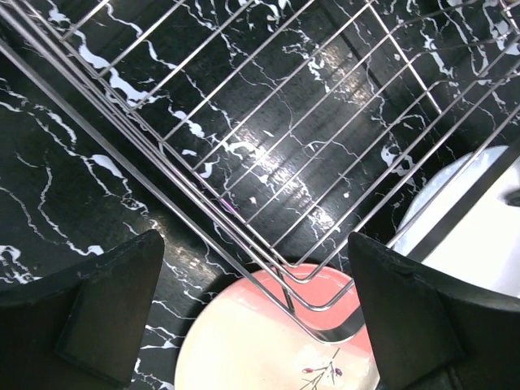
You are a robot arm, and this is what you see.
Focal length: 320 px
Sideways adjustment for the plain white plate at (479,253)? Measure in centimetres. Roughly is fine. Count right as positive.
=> 23
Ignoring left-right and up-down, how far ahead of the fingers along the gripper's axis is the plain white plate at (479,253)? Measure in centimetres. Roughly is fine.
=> 9
